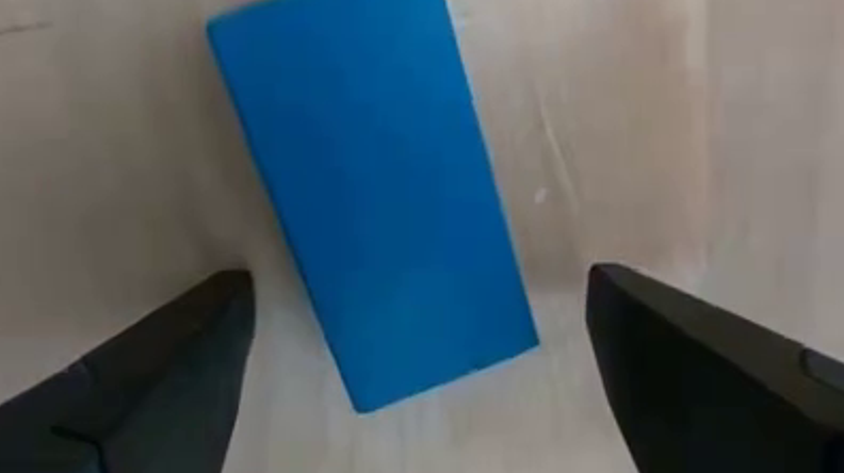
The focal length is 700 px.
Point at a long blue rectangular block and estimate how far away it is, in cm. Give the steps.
Position in the image: (337, 52)
Opposite edges: (279, 219), (482, 142)
Apparent size = √((482 − 279)² + (219 − 142)²) = 217 px
Physical size ≈ 2.7 cm
Depth = focal length × physical size ÷ apparent size = 700 × 2.7 ÷ 217 = 8.7 cm
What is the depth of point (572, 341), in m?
0.110
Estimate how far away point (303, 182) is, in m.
0.086
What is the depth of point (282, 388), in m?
0.105
